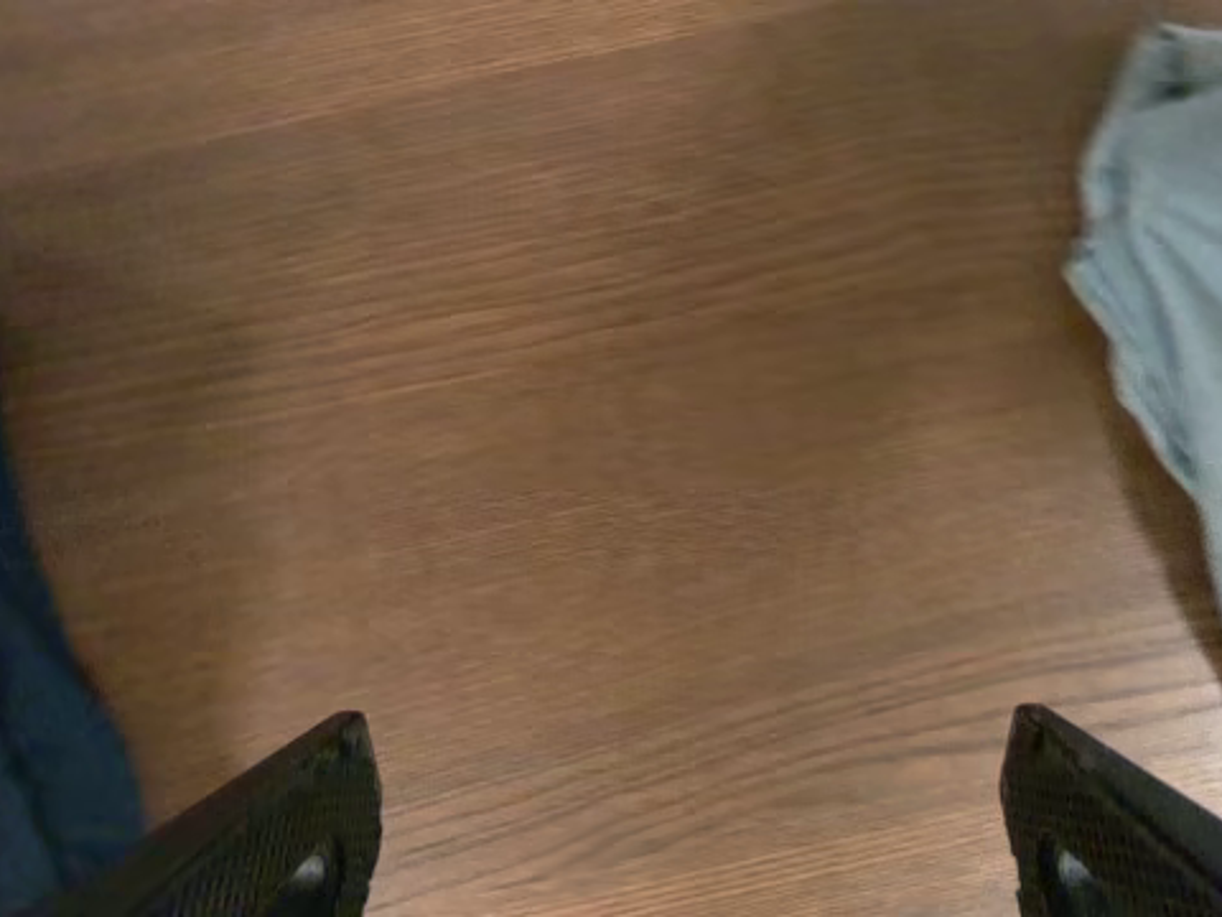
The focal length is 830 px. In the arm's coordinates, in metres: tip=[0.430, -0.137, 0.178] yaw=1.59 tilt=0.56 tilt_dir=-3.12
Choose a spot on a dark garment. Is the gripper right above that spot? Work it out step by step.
Dark garment: pixel (36, 813)
Going straight down, the gripper lands at: (695, 618)
Gap right in the image: about -0.191 m
Gap up in the image: about -0.055 m
Image right, in the arm's axes = (cos(yaw), sin(yaw)) = (cos(1.59), sin(1.59)) = (-0.019, 1.000)
Image up, in the arm's axes = (-sin(yaw), cos(yaw)) = (-1.000, -0.019)
Move = gap right * image right + gap up * image up = -0.191 * (-0.019, 1.000) + (-0.055) * (-1.000, -0.019) = (0.059, -0.190) m
Goal = tip + move = (0.430, -0.137) + (0.059, -0.190) = (0.489, -0.327) m
Length of the move = sqrt(0.059^2 + (-0.190)^2) = 0.199 m
Lined up (within 0.02 m)? 0.199 >= 0.02, so no
